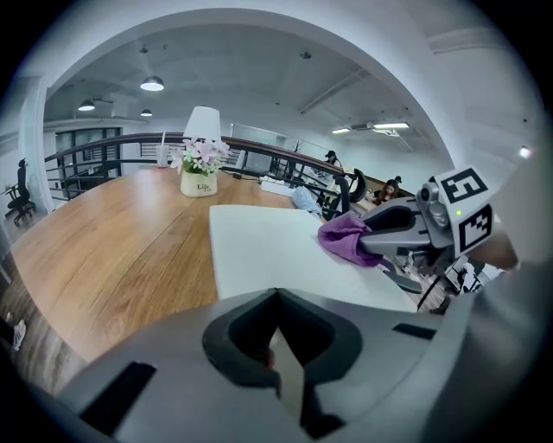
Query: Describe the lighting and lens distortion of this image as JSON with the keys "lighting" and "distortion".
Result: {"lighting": "bright indoor ceiling lights", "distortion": "strong fisheye with dark corners"}
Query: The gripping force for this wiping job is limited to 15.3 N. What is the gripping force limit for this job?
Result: 15.3 N
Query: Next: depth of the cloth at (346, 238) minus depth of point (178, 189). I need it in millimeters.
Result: around -228 mm
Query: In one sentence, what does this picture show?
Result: A wide-angle view from a gripper shows a second gripper holding a purple cloth over a white board on a wooden table in an office-like room.
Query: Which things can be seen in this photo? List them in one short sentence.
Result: A wooden table, a white board, a purple cloth, a pot of pink flowers, a white lamp, grippers with black-and-white markers, a railing, an office chair and a few people are in view.
